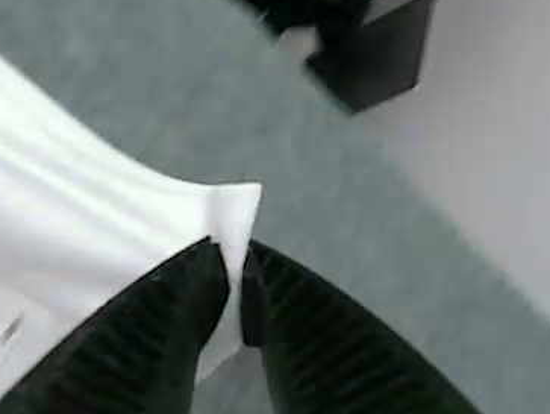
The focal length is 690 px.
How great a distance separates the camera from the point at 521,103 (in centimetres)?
87.4

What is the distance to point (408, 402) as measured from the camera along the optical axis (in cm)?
9.2

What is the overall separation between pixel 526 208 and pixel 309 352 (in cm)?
72.2

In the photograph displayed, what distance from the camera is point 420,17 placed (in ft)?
3.708

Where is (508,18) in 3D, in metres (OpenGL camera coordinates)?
(0.345, 0.278, -1.002)

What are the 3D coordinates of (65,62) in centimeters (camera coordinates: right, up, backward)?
(-10.2, 7.0, -33.4)

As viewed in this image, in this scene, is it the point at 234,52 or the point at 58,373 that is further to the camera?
the point at 234,52

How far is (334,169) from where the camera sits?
445 mm

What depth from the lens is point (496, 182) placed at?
0.825 m

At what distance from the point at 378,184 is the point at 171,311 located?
372 mm

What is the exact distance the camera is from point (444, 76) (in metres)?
1.037

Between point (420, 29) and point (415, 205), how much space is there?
0.690m

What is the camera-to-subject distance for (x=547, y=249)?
2.352 feet

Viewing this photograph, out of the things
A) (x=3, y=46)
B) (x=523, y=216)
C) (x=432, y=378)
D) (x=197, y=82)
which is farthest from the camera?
(x=523, y=216)

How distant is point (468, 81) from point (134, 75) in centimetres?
72.8

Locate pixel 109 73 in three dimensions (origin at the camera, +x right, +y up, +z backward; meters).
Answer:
(-0.084, 0.068, -0.348)

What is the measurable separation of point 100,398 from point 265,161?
318mm

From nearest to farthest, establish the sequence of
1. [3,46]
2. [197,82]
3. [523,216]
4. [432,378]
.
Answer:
[432,378], [3,46], [197,82], [523,216]

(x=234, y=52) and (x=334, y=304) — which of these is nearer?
(x=334, y=304)

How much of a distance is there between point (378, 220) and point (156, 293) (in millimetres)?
358

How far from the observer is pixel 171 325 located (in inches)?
4.26

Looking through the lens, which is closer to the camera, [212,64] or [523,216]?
[212,64]

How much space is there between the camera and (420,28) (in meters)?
1.108
